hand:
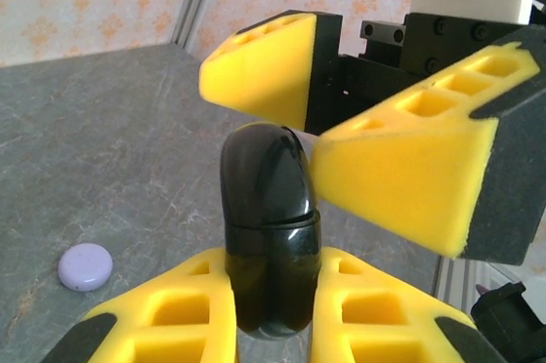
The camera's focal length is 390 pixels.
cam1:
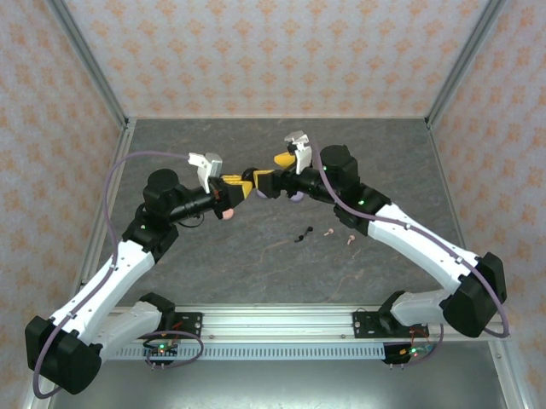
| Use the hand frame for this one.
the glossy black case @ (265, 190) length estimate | 4.4 cm |
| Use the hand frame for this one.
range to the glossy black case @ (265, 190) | 7.3 cm |
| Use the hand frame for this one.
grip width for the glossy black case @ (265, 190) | 1.9 cm |
